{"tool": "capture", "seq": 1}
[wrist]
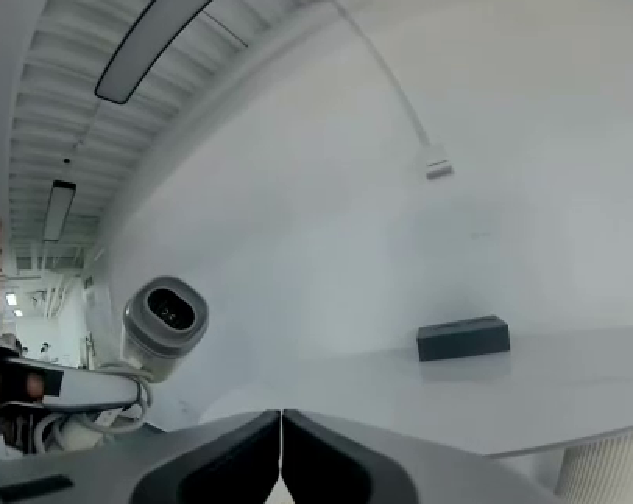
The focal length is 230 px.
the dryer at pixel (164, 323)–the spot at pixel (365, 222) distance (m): 0.78
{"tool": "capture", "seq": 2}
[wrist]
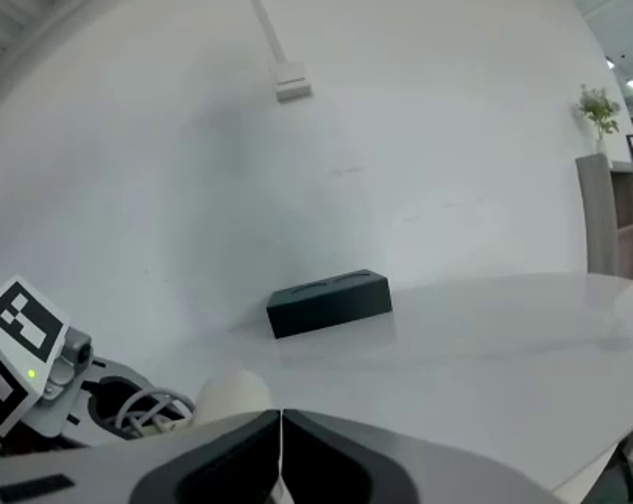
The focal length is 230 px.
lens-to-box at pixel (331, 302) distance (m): 0.44
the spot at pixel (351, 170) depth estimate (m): 0.58
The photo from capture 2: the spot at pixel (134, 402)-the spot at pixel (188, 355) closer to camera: spot at pixel (134, 402)
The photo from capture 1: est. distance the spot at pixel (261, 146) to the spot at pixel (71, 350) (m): 5.35
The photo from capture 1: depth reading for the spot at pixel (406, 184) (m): 0.80
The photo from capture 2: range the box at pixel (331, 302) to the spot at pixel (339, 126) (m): 0.44
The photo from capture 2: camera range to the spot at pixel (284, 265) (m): 0.58
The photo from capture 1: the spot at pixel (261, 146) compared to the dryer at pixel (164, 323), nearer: dryer at pixel (164, 323)
